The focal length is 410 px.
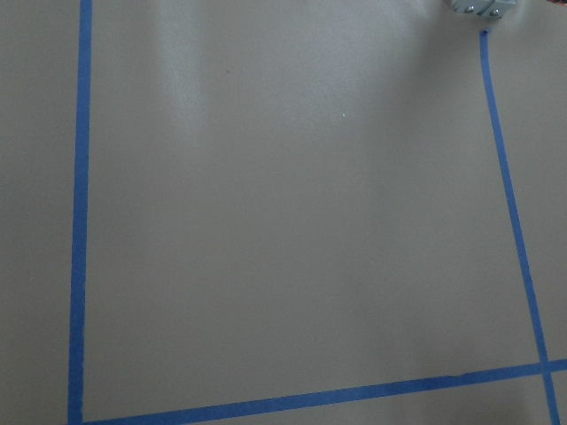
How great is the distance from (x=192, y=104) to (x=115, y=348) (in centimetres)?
20.8

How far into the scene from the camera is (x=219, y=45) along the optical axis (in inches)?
14.84

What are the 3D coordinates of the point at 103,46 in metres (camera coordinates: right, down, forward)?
(-0.155, -0.144, 0.352)

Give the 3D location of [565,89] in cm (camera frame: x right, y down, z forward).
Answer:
(31.9, -14.1, 46.2)

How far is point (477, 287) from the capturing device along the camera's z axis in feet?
1.260

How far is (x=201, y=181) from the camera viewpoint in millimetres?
347

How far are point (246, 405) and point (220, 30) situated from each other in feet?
1.069

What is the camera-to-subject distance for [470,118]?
42.4 cm

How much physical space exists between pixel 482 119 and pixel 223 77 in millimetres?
268

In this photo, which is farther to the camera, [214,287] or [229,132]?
[229,132]

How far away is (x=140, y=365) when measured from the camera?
0.307 metres

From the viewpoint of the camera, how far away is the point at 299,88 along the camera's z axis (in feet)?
1.267

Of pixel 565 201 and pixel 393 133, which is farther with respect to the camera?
pixel 565 201

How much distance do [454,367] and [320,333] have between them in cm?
12.8

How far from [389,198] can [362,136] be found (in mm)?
64

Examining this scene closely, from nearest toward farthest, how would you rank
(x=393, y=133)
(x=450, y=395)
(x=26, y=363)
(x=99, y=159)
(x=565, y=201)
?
(x=26, y=363) < (x=99, y=159) < (x=450, y=395) < (x=393, y=133) < (x=565, y=201)

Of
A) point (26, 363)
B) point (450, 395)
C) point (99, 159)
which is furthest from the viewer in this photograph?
point (450, 395)

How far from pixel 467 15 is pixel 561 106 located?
0.146 m

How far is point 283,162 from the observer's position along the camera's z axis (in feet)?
1.204

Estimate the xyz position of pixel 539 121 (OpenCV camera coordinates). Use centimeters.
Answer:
(27.6, -10.0, 44.3)

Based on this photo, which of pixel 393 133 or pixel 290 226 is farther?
pixel 393 133

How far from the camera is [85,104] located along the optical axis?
338 millimetres

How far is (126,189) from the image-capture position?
0.331m
